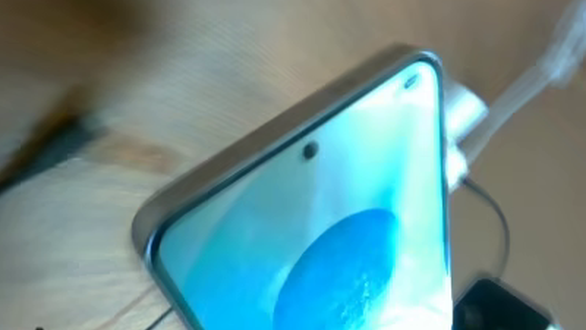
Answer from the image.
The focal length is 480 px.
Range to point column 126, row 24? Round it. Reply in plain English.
Point column 126, row 24 sits about 15 cm away.
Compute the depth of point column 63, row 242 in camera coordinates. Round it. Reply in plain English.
Depth: 21 cm.
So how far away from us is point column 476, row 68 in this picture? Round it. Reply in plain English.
Its depth is about 50 cm.
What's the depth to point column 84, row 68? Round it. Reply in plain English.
Point column 84, row 68 sits about 15 cm away.
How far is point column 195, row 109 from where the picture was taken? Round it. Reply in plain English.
That's 21 cm.
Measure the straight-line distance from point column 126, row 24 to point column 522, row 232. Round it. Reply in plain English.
84 cm
